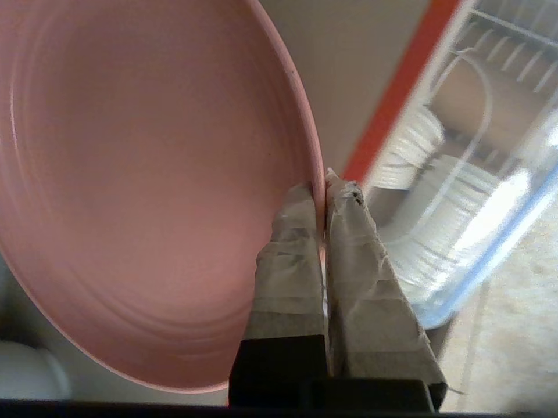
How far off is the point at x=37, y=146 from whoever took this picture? about 0.179 m
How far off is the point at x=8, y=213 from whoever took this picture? about 0.180 m
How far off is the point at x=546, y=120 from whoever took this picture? about 0.264 m
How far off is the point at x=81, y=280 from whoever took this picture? about 0.185 m
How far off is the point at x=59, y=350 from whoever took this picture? about 0.348 m
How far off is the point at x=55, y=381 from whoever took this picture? about 0.337 m
